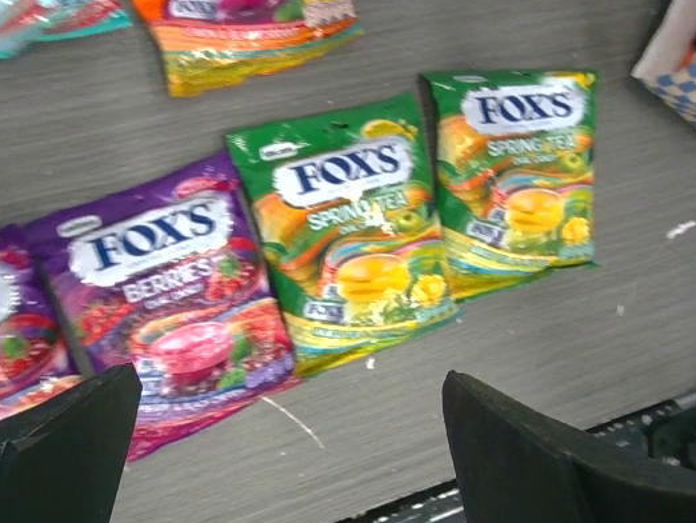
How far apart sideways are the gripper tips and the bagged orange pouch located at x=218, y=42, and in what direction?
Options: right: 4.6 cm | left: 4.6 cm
left: 4.6 cm
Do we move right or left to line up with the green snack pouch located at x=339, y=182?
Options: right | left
right
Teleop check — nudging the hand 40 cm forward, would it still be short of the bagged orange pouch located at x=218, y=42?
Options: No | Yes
No
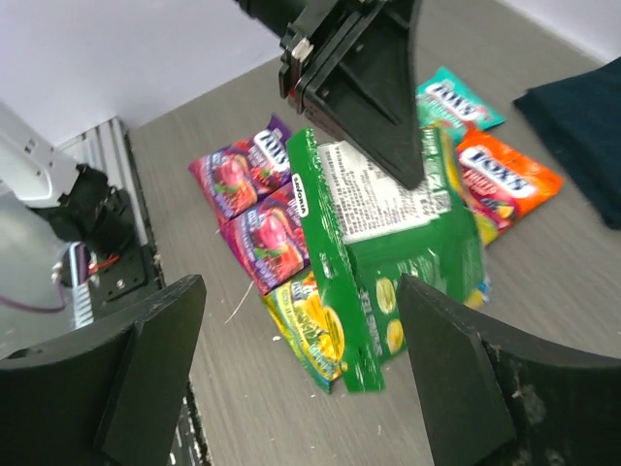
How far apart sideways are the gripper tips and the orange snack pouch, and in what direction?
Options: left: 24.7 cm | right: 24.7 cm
right: 24.7 cm
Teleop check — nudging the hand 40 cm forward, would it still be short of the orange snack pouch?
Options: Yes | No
No
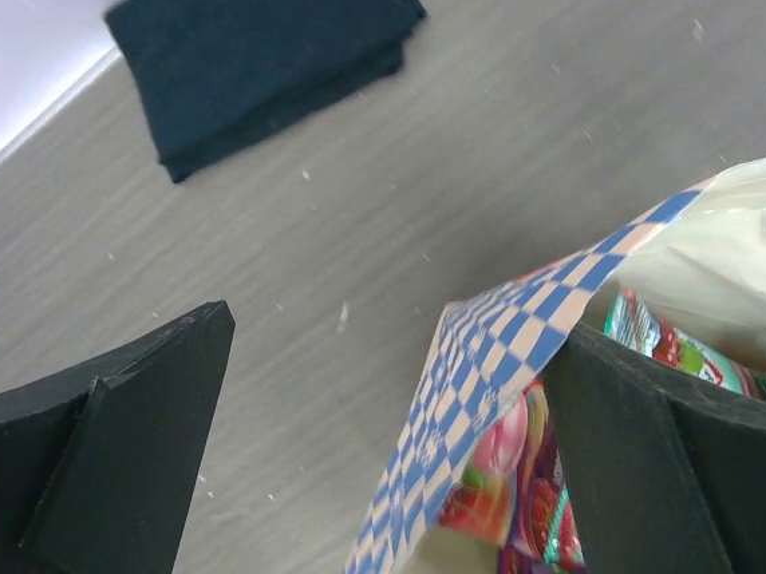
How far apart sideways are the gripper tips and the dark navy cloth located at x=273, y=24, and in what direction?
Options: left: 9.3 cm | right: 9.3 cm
left: 9.3 cm
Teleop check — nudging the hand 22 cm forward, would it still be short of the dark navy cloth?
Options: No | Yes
Yes
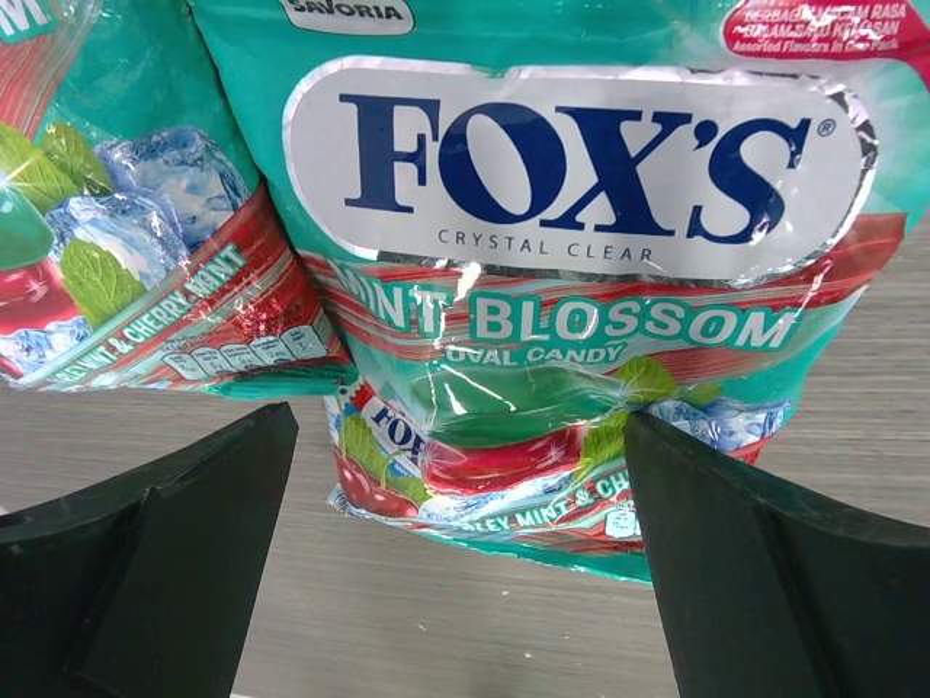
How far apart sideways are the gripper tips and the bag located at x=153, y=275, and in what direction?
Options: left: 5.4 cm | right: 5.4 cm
left: 5.4 cm
